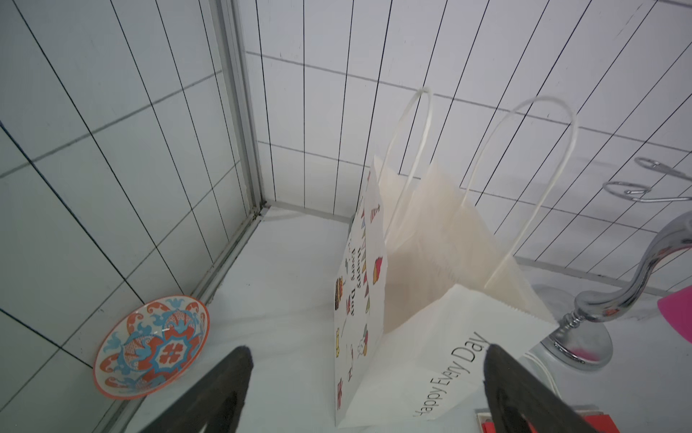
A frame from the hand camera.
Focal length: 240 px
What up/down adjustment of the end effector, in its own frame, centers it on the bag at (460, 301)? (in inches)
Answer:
down 1.0 inches
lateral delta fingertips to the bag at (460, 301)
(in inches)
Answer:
right 2.5 inches
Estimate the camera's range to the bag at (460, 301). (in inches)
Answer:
6.0 inches
